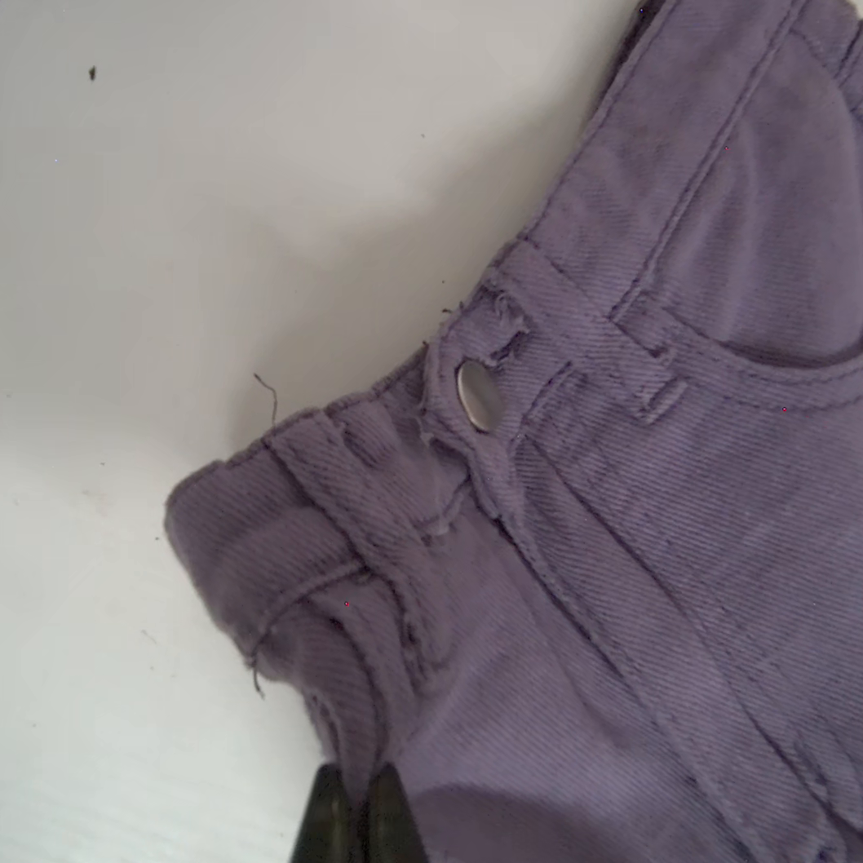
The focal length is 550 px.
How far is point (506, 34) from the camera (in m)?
0.163
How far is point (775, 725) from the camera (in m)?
0.145
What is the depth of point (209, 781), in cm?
15.0
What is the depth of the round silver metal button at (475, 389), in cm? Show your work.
Actual span ≈ 1.8 cm
Edges: (462, 363), (495, 429)
Span in pixels = √((495 - 462)² + (429 - 363)²) = 74 px
Depth = focal length · actual span / span in pixels = 550 · 1.8 / 74 = 13.4 cm
